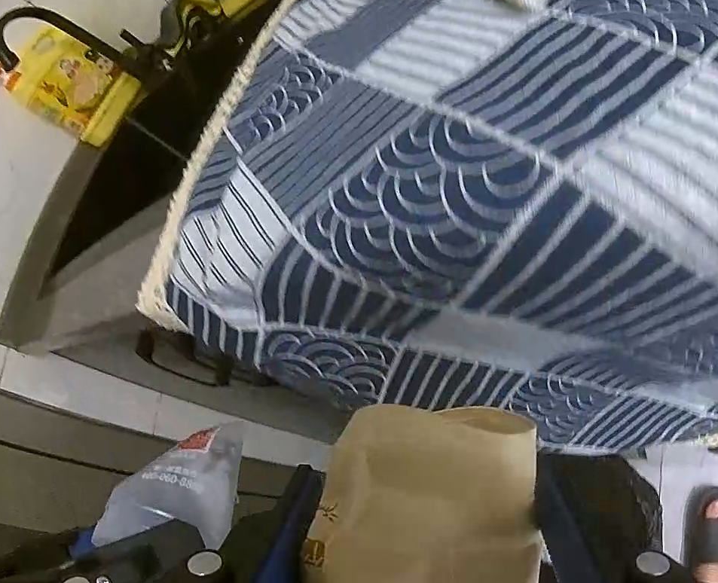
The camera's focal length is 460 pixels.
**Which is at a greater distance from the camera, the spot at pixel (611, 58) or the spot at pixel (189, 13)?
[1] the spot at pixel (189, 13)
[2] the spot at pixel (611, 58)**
[1] the spot at pixel (189, 13)

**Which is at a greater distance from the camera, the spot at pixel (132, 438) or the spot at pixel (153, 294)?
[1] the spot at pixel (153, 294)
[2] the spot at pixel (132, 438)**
[2] the spot at pixel (132, 438)

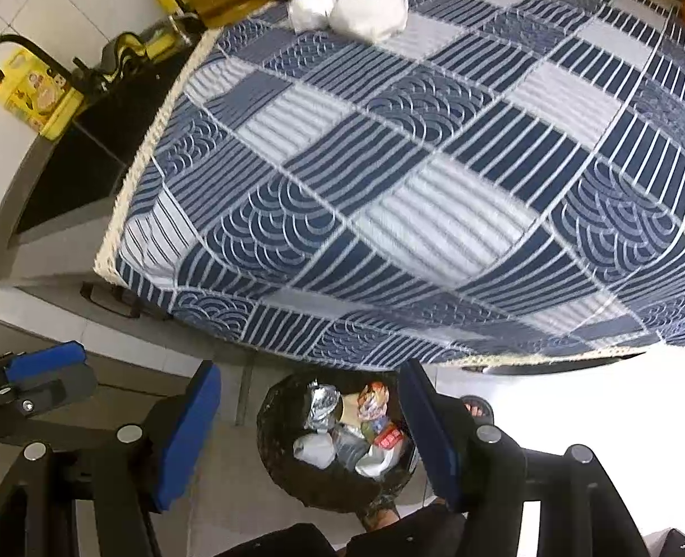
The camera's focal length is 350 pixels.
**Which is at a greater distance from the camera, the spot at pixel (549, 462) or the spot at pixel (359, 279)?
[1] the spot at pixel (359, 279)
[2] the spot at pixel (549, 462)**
[1] the spot at pixel (359, 279)

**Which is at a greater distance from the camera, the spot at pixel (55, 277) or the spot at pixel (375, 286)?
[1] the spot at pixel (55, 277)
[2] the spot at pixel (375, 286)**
[1] the spot at pixel (55, 277)

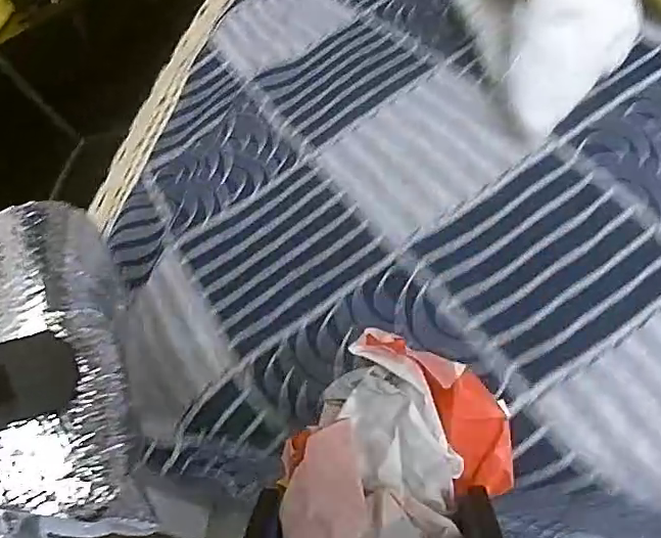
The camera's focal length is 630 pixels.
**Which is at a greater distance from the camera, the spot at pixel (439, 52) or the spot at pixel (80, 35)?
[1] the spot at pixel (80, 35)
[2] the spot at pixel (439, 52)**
[1] the spot at pixel (80, 35)

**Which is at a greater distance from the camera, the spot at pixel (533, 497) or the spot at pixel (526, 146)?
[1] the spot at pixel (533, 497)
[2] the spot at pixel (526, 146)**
[2] the spot at pixel (526, 146)

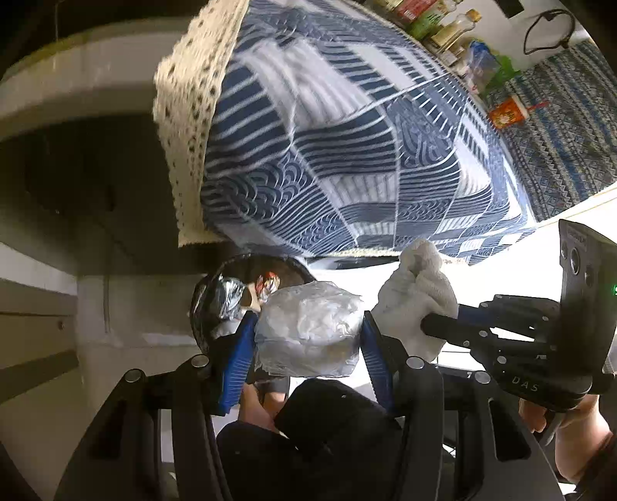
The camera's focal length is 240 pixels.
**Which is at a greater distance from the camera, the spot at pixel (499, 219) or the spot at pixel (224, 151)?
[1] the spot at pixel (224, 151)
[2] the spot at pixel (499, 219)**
[2] the spot at pixel (499, 219)

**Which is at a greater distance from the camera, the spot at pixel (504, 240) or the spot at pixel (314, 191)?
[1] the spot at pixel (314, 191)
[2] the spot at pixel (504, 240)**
[2] the spot at pixel (504, 240)

